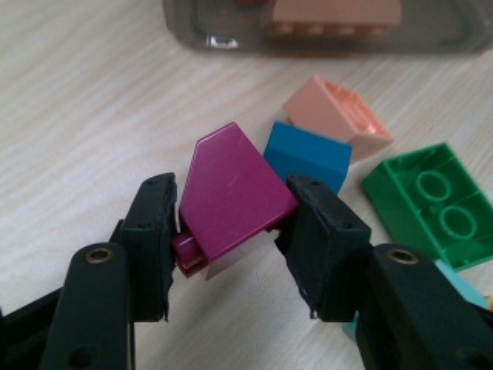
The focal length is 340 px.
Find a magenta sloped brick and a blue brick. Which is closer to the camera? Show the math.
Magenta sloped brick: at (230, 195), depth: about 9.4 cm
Blue brick: at (307, 154), depth: about 12.7 cm
Comparison: 9.4 < 12.7
Closer to the camera: magenta sloped brick
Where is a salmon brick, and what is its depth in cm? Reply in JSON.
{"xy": [339, 116], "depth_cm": 13.2}
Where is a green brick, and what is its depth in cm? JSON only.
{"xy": [439, 205], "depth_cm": 13.6}
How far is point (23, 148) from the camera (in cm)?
16.0
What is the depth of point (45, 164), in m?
0.157
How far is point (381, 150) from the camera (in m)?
0.155
